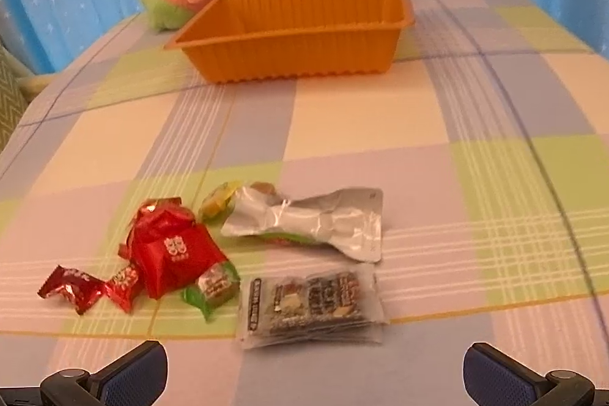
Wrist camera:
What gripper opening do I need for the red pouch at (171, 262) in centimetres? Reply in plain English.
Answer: 3.5 cm, roughly.
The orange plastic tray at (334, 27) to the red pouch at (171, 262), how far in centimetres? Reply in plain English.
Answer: It's about 27.9 cm.
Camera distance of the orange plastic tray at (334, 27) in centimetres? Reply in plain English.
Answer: I'd estimate 41.6 cm.
